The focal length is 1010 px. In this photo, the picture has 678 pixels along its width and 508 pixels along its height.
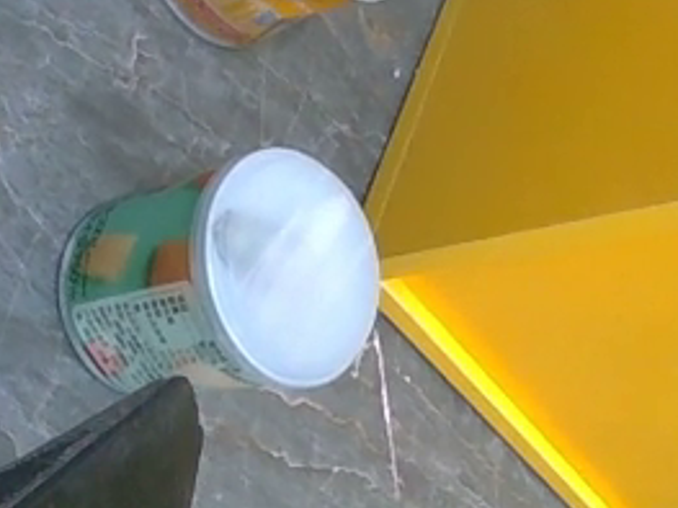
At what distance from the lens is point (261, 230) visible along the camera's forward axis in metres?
0.28

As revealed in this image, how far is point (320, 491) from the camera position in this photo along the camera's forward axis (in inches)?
14.95

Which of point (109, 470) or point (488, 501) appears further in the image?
point (488, 501)

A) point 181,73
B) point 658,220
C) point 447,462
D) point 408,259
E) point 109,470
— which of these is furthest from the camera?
point 447,462

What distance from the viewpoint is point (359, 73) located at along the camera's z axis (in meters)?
0.44

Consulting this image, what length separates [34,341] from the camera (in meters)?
0.30

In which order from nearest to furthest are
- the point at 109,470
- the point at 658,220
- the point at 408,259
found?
the point at 109,470
the point at 658,220
the point at 408,259

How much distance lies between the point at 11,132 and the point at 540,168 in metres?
0.18

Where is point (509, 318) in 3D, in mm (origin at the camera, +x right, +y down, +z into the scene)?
(71, 27, 411)

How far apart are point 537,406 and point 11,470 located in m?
0.37

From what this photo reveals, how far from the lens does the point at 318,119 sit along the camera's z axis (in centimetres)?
41.5

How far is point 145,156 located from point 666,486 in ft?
1.01

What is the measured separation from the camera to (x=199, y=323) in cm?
27.0

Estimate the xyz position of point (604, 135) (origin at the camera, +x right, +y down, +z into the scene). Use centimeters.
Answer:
(9.7, -4.4, 36.1)

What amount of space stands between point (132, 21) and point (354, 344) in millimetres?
135

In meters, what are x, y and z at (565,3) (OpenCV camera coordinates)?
(0.099, -0.110, 0.434)

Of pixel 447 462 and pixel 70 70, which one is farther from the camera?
pixel 447 462

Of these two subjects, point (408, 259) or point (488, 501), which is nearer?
point (408, 259)

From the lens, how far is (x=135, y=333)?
290mm

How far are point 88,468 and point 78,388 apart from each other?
202 mm

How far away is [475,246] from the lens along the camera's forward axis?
1.214 feet

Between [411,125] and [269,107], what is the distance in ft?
0.25

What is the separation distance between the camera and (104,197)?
0.33 m
